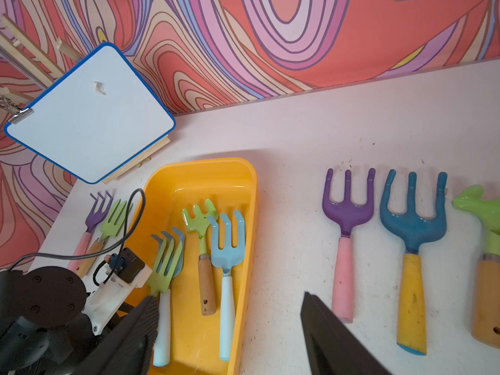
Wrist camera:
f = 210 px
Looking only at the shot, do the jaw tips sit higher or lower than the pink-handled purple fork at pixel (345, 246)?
The jaw tips are lower in the shot.
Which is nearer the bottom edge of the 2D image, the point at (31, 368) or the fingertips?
The point at (31, 368) is closer to the bottom edge than the fingertips.
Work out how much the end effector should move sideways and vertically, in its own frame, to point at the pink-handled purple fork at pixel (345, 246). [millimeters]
It's 161 mm right and 121 mm down.
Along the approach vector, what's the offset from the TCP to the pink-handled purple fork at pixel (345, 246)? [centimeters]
17.6 cm ahead.
